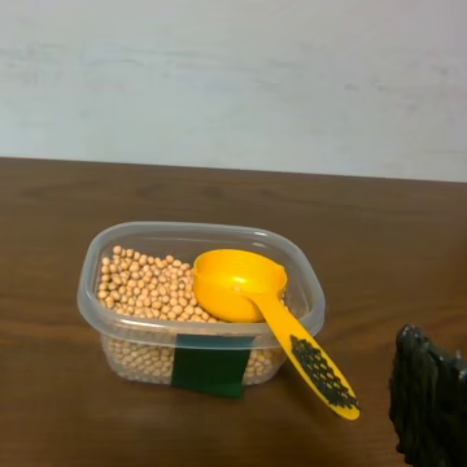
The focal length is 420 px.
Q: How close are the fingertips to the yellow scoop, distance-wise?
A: The Euclidean distance from the gripper fingertips to the yellow scoop is 0.192 metres.
